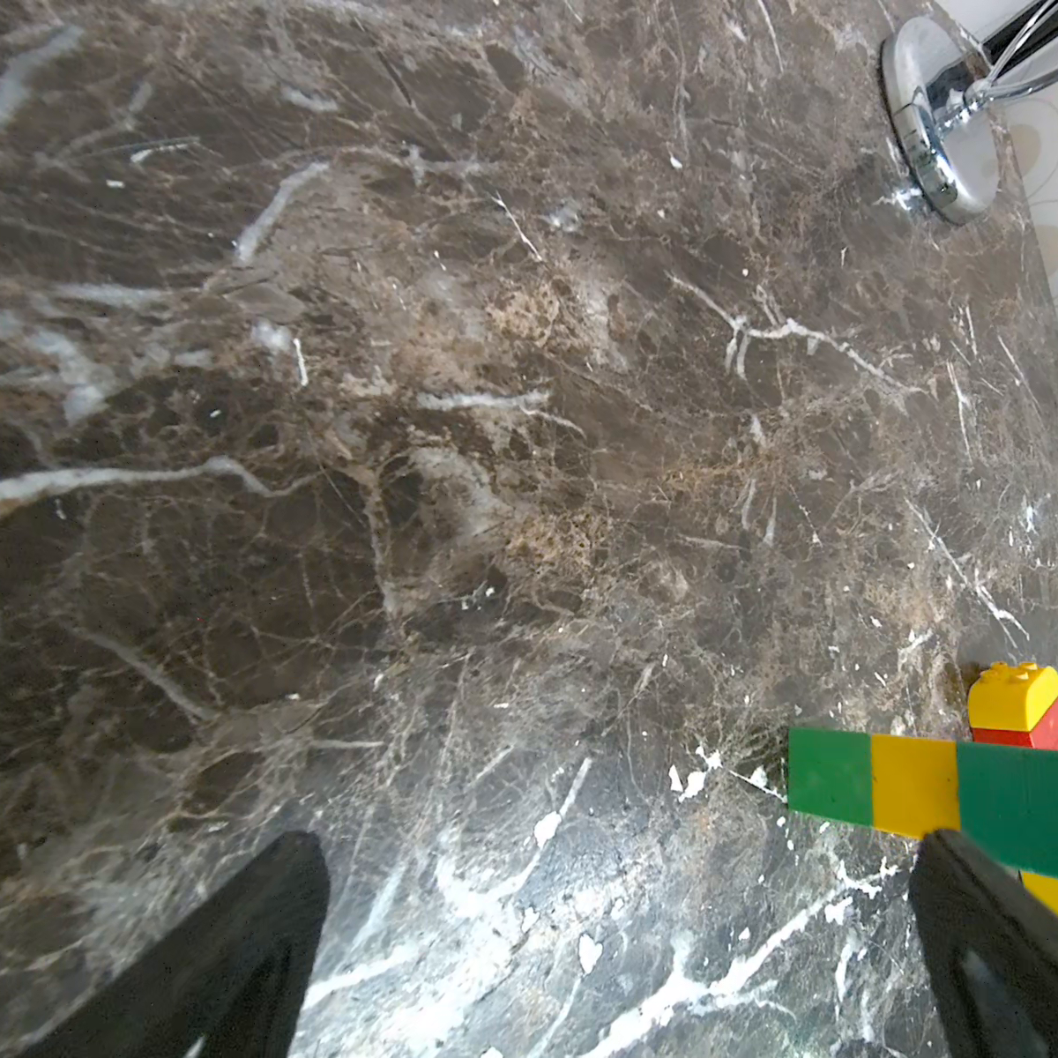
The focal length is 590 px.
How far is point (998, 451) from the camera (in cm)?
45.2
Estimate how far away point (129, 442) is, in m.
0.136
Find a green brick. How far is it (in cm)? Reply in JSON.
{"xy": [826, 755], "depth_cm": 23.4}
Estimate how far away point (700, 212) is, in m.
0.279
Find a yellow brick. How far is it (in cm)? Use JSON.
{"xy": [914, 765], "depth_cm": 20.2}
